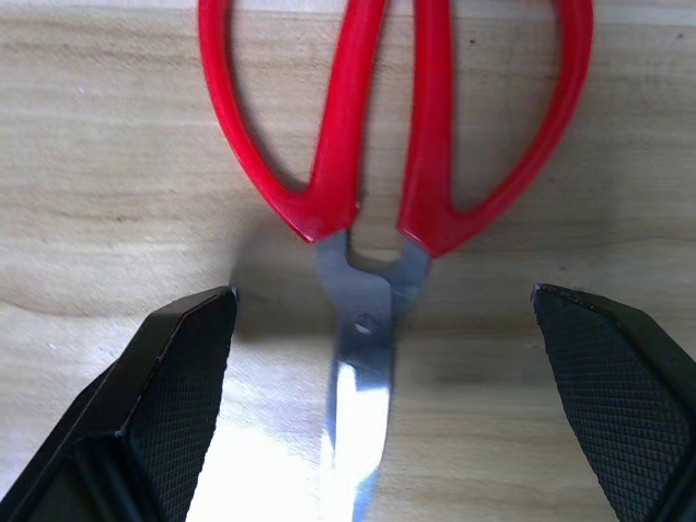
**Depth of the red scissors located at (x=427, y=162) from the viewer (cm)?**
It's about 10.2 centimetres away.

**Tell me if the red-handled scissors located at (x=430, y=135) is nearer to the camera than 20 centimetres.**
yes

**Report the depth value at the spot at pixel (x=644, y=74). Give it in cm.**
Its depth is about 10.7 centimetres.

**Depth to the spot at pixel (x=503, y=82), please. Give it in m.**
I'd estimate 0.106 metres.

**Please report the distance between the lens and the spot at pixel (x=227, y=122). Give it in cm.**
I'd say 10.0 centimetres.

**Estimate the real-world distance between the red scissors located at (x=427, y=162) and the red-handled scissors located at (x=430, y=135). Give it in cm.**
The distance is about 0.7 centimetres.

